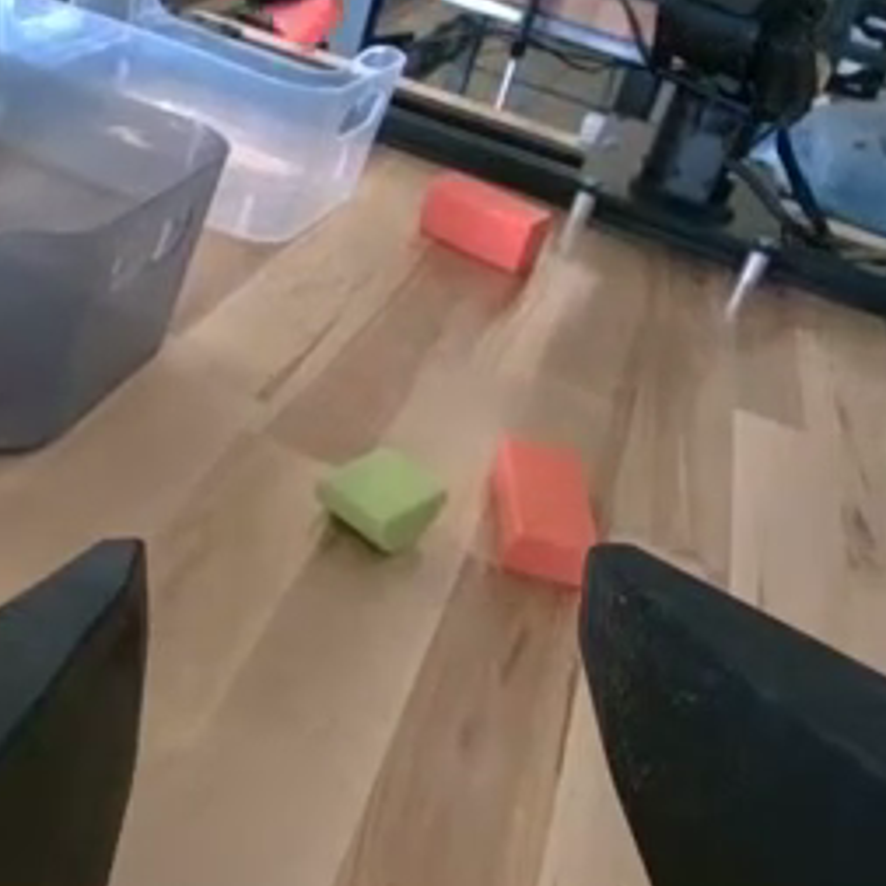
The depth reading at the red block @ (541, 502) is thirty-nine centimetres.
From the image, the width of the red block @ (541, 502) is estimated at three centimetres.
